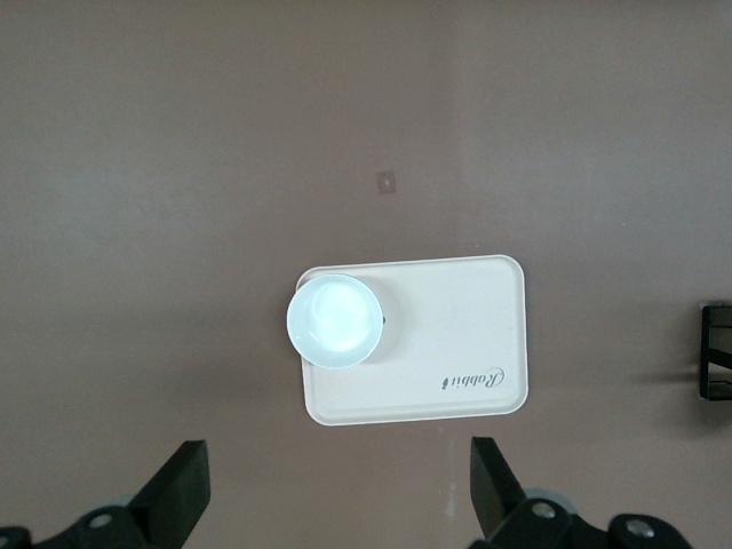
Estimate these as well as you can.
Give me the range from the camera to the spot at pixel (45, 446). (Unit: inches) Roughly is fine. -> 24 inches
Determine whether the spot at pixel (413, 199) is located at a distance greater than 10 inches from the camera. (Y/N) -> Y
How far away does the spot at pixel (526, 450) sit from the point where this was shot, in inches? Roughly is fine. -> 24 inches
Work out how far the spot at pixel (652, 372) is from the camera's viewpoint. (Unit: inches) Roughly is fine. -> 24 inches
